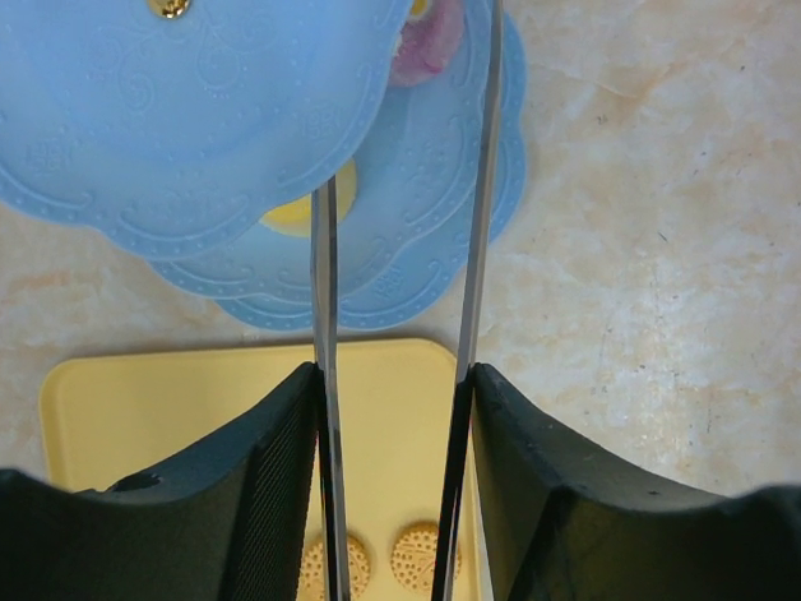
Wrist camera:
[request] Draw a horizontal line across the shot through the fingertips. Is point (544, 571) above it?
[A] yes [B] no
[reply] [B]
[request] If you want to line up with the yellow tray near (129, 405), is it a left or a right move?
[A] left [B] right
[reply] [A]
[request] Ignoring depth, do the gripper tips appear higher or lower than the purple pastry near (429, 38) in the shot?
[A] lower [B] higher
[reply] [A]
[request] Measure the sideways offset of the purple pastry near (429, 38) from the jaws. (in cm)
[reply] 1.4 centimetres to the right
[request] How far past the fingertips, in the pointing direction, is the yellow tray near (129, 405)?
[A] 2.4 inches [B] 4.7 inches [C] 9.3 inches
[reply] [B]
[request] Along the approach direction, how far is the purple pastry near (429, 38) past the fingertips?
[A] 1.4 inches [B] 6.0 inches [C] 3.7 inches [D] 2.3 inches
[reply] [B]
